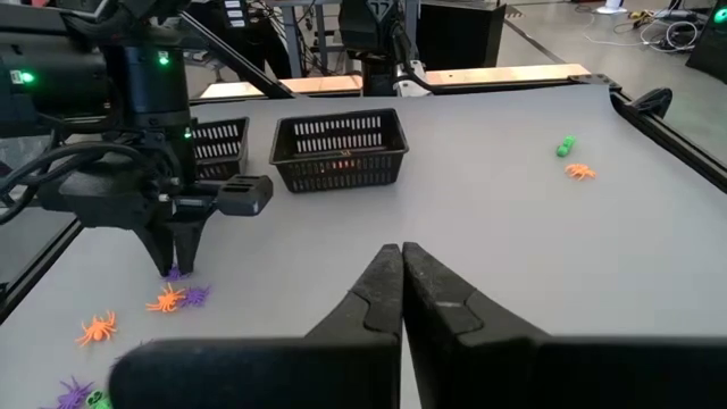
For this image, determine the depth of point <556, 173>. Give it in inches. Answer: 17.7 in.
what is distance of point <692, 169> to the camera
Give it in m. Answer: It's about 0.438 m away.
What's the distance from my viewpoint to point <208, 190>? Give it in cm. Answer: I'd estimate 29.7 cm.
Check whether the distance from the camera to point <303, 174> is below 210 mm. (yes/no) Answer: No
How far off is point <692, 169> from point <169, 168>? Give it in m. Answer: 0.562 m
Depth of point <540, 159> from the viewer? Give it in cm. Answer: I'd estimate 47.4 cm.
